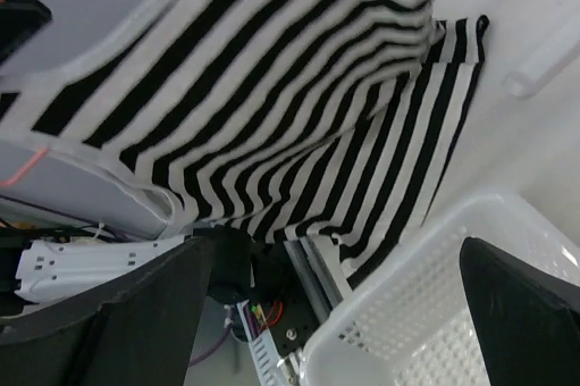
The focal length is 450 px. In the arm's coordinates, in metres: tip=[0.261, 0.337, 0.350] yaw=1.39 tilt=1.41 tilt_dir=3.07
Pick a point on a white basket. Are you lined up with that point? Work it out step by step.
White basket: pixel (394, 379)
Going straight down, the gripper lands at: (565, 359)
Gap right in the picture ≈ -0.173 m
Gap up in the picture ≈ -0.004 m
Picture right, in the arm's axes = (cos(yaw), sin(yaw)) = (cos(1.39), sin(1.39)) = (0.180, 0.984)
Picture up, in the arm's axes = (-sin(yaw), cos(yaw)) = (-0.984, 0.180)
Move = gap right × picture right + gap up × picture up = -0.173 × (0.180, 0.984) + (-0.004) × (-0.984, 0.180) = (-0.027, -0.171) m
New position = tip + move = (0.261, 0.337) + (-0.027, -0.171) = (0.234, 0.166) m
Distance to move = √((-0.027)² + (-0.171)²) = 0.173 m
Lined up (within 0.02 m)? 0.173 ≥ 0.02, so no
